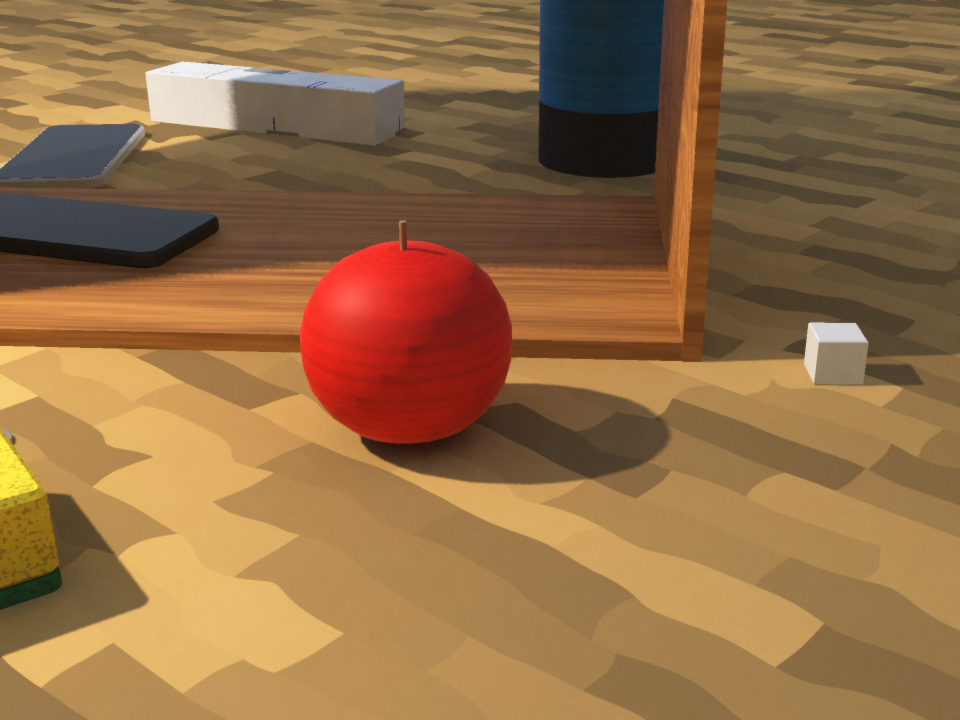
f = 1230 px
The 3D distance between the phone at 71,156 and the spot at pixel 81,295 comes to 26.3 centimeters.
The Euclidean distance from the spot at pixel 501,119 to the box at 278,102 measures 16.5 centimeters.
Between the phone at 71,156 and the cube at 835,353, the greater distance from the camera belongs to the phone.
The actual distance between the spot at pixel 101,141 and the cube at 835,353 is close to 54.4 centimeters.
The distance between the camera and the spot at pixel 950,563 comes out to 37.3 centimeters.
